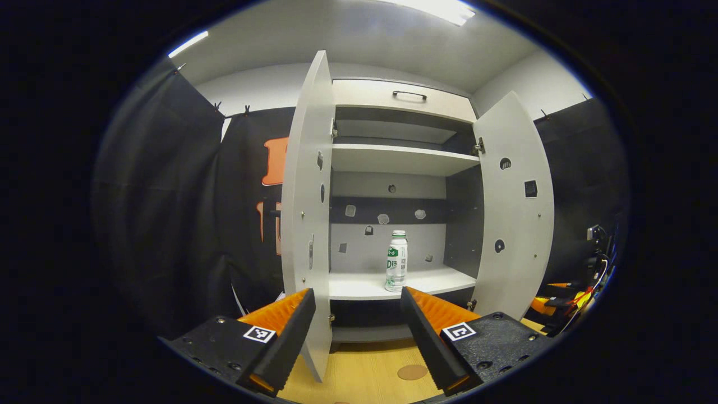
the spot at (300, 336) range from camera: 3.4 inches
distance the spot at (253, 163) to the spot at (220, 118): 19.0 inches
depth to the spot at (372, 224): 28.1 inches
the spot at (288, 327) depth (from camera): 3.1 inches
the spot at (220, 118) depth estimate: 29.6 inches
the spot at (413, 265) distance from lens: 28.0 inches
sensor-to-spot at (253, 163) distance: 33.0 inches
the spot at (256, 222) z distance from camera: 32.0 inches
